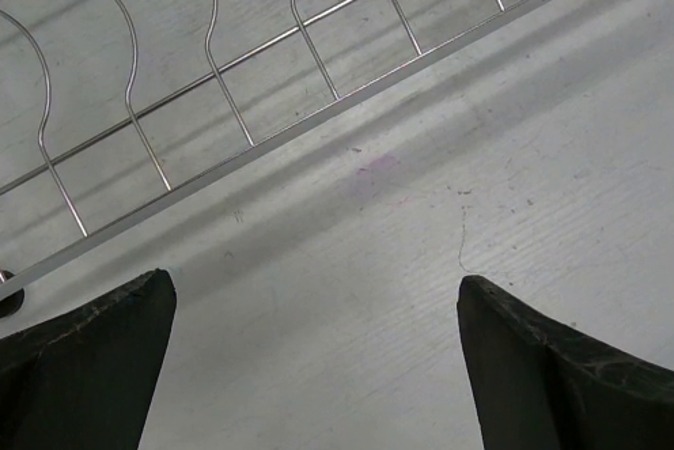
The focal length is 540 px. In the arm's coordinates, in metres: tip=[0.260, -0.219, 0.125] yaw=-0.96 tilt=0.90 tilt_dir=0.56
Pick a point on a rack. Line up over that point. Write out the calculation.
Rack: at (220, 72)
Where the gripper would land: (310, 263)
Error right in the image ≈ -0.043 m
Error up in the image ≈ 0.091 m
Image right, in the arm's axes = (cos(yaw), sin(yaw)) = (cos(-0.96), sin(-0.96)) = (0.574, -0.819)
Image up, in the arm's axes = (-sin(yaw), cos(yaw)) = (0.819, 0.574)
Move = error right × image right + error up × image up = -0.043 × (0.574, -0.819) + 0.091 × (0.819, 0.574) = (0.050, 0.087) m
Target = tip + move = (0.260, -0.219) + (0.050, 0.087) = (0.310, -0.132) m
Distance to move = √(0.050² + 0.087²) = 0.100 m
Lined up before the move (within 0.02 m)? 0.100 ≥ 0.02, so no
